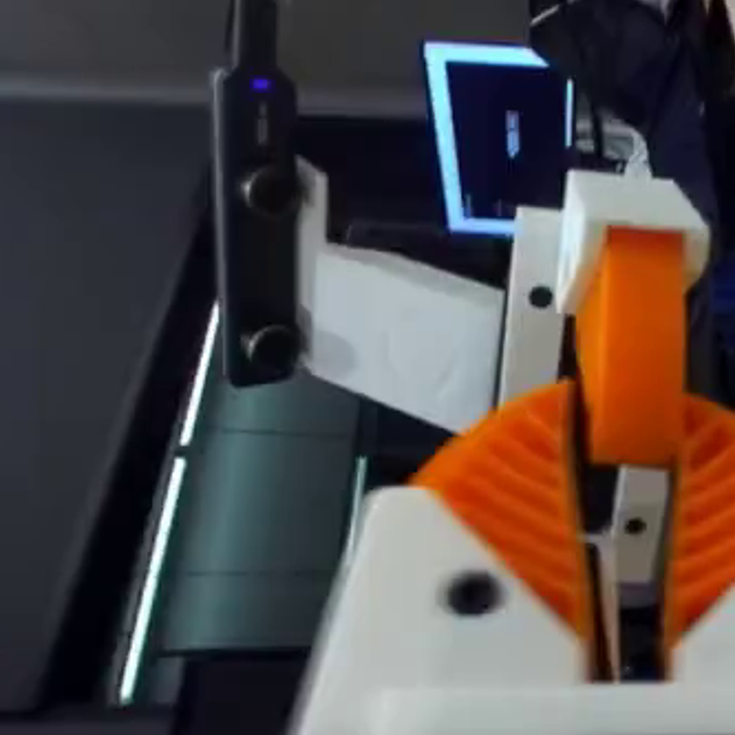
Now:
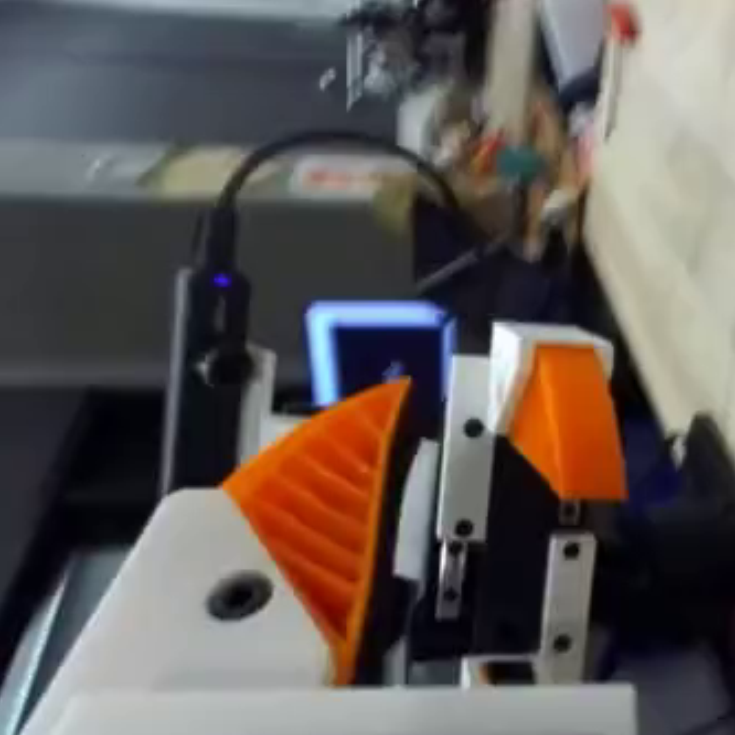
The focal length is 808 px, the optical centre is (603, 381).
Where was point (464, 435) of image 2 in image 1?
[530, 304]
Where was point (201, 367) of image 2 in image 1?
[245, 188]
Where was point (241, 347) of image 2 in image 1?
[289, 166]
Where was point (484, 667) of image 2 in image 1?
hidden
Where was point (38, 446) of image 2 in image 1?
[179, 172]
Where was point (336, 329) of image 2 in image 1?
[449, 67]
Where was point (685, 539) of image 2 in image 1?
out of view
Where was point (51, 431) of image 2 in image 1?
[189, 157]
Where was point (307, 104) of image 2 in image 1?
out of view
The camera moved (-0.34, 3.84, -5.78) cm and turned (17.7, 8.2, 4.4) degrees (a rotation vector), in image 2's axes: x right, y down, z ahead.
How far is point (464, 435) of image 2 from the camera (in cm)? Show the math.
Match in image 1: (530, 304)
Lens distortion: small
Corrected for the turn = (530, 304) rotated by (-17.7, -8.2, -4.4) degrees = (411, 569)
Shift in y = 569 - 435 = 134 px
Pixels from centre = 569 - 381 = 188 px
Depth = (focal length * move down - pixels from centre * move ahead) / shift = (808 * 3.84 - 188 * (-5.78)) / 134 = (3102.72 - (-1086.64)) / 134 = 4189.36 / 134 = 31.3 cm
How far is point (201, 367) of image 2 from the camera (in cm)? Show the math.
Match in image 1: (245, 188)
Lens distortion: small
Corrected for the turn = (245, 188) rotated by (-17.7, -8.2, -4.4) degrees = (100, 471)
Shift in y = 471 - 367 = 104 px
Pixels from centre = 471 - 381 = 90 px
Depth = (focal length * move down - pixels from centre * move ahead) / shift = (808 * 3.84 - 90 * (-5.78)) / 104 = (3102.72 - (-520.2)) / 104 = 3622.92 / 104 = 34.8 cm
